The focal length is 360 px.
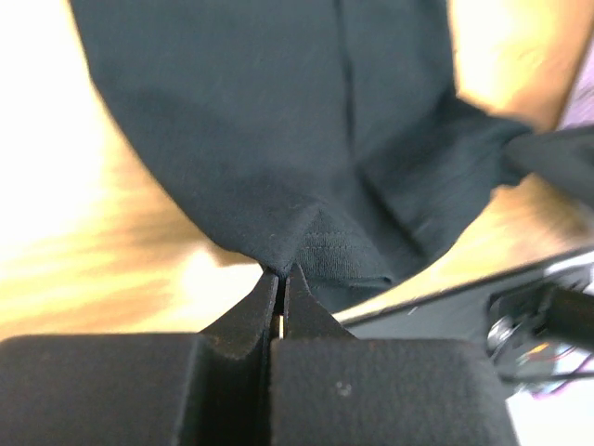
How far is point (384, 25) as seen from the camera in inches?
9.26

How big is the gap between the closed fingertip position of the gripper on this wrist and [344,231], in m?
0.033

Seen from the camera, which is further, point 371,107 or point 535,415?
point 535,415

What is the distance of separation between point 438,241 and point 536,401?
33.3cm

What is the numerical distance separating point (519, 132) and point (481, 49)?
13.9 centimetres

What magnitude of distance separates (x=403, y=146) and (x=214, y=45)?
0.128 metres

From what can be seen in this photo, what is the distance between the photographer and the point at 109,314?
17.8 cm

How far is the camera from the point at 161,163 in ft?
0.569

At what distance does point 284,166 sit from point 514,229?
0.266 metres

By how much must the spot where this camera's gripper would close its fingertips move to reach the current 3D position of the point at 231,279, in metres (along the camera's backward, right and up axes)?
(-0.059, -0.033, -0.011)

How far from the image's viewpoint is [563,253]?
1.335 feet

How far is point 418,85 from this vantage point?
251mm

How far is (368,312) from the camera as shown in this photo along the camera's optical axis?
267 mm

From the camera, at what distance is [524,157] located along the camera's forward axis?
19.8 cm

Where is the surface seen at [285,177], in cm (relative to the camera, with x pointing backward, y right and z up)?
(-20.4, -0.8, 2.8)

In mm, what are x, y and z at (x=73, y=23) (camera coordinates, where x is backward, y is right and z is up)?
(-157, -99, 89)

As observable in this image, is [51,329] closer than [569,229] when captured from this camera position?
Yes

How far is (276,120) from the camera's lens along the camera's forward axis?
0.205 metres

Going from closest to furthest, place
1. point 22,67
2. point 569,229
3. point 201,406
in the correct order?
1. point 201,406
2. point 22,67
3. point 569,229

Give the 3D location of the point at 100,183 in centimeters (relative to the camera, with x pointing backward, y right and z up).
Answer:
(-17.0, -9.4, 2.1)

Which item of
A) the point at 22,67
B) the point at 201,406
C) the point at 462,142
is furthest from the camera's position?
the point at 462,142

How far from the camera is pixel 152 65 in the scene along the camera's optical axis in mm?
171

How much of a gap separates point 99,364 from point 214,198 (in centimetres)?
14.9

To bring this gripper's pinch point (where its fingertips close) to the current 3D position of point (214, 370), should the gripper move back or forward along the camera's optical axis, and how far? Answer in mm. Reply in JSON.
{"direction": "back", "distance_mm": 107}

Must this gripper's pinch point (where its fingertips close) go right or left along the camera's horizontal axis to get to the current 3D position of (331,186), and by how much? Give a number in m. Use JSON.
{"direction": "right", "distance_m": 0.026}

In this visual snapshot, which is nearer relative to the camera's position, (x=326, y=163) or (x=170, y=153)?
(x=170, y=153)
